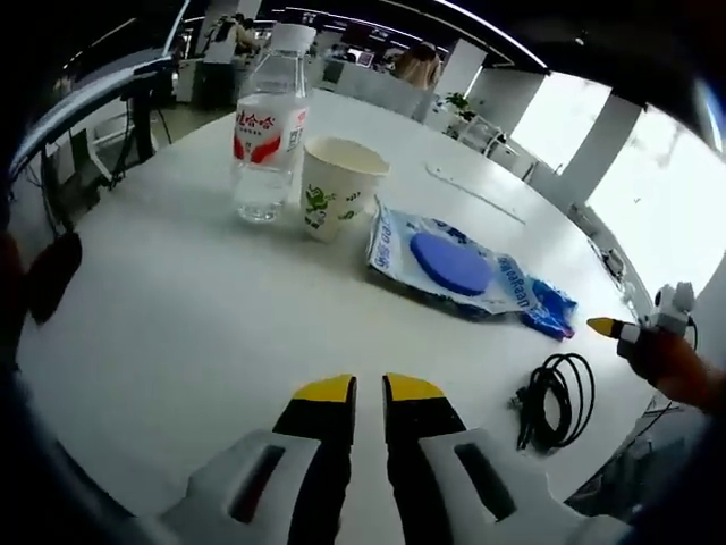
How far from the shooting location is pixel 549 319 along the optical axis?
263 millimetres

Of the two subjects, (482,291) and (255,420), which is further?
(482,291)

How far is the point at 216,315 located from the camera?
5.50 inches

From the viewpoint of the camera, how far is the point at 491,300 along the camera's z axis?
0.236 m

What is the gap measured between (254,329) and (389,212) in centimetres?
18.9

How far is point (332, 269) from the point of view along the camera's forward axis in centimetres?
20.3

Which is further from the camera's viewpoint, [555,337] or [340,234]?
[555,337]

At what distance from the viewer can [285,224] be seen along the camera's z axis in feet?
0.714

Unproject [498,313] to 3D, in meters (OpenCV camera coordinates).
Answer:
(0.136, 0.046, 0.225)

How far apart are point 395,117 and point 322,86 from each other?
81.79 inches

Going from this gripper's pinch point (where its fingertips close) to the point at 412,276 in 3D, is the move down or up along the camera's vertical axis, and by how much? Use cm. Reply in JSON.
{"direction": "up", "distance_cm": 4.5}

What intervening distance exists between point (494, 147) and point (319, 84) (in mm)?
2436

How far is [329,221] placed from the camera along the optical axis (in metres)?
0.200

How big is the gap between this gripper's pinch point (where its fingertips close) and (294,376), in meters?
0.050

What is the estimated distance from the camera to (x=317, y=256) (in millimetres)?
207

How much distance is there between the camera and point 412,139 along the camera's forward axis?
1.970 ft

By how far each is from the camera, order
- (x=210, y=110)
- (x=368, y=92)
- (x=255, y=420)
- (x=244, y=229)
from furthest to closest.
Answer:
(x=210, y=110), (x=368, y=92), (x=244, y=229), (x=255, y=420)

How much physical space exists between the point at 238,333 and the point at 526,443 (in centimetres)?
25.7

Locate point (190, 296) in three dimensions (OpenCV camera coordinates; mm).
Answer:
(-132, 19, 139)

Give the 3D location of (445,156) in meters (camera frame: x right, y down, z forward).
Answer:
(0.212, -0.323, 0.601)

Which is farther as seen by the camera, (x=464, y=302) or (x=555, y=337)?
(x=555, y=337)

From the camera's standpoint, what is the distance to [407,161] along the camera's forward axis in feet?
1.464

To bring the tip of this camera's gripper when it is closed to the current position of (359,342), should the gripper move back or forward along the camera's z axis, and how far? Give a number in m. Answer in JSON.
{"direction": "forward", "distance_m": 0.044}

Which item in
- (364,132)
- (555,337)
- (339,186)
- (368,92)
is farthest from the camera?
(368,92)

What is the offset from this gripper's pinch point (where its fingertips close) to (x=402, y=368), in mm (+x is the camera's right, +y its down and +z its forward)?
(26, 22, 41)

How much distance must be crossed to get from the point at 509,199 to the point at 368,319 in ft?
2.046

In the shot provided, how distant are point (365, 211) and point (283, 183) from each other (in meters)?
0.114
